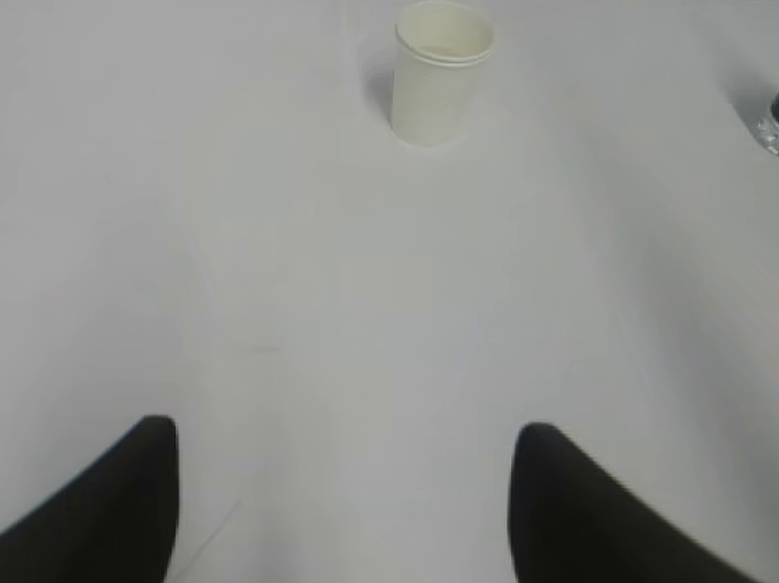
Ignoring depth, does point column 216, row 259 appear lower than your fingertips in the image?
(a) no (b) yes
(a)
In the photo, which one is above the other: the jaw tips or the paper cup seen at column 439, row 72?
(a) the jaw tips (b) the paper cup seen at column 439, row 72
(b)
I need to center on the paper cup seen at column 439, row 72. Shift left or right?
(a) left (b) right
(b)
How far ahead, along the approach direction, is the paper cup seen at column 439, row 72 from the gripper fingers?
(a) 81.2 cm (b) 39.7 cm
(b)
